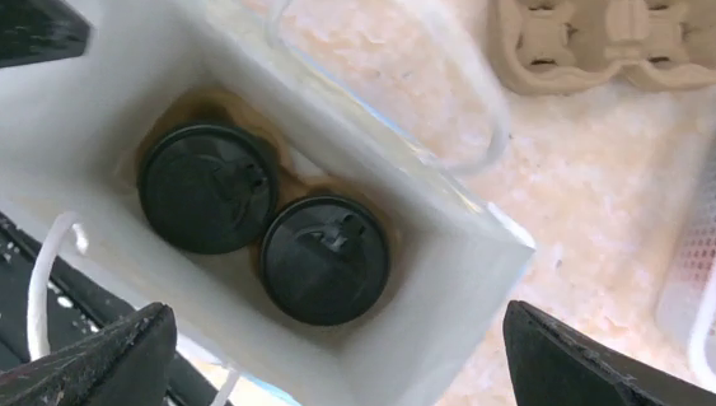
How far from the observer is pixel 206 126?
0.348 metres

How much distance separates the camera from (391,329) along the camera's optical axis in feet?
1.082

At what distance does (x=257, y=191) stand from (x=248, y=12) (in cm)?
14.6

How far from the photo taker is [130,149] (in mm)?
372

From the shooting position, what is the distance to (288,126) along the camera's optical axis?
1.297 feet

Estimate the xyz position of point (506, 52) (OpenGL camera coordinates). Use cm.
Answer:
(11.6, 11.7, -43.6)

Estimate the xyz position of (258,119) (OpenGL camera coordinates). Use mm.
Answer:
(-77, 65, -431)

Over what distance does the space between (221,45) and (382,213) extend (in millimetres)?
166

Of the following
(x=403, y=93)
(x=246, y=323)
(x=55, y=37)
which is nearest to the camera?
(x=55, y=37)

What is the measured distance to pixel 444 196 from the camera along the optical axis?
0.257 m

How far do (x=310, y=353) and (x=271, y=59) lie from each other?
0.172m

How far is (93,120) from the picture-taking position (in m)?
0.301

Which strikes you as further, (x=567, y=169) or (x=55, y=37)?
(x=567, y=169)

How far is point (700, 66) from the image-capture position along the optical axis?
460mm

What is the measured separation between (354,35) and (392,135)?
11.07 inches

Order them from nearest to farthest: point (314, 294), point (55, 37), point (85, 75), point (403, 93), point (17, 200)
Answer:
point (55, 37) → point (17, 200) → point (85, 75) → point (314, 294) → point (403, 93)

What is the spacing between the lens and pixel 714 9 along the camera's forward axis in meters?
0.475

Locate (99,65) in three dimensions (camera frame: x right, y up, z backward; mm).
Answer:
(-124, 66, -266)

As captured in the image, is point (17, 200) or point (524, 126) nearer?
point (17, 200)

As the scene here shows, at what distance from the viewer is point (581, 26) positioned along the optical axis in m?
0.472

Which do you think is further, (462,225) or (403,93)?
(403,93)

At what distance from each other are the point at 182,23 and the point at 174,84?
9.7 cm

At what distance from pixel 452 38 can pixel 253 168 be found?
248mm
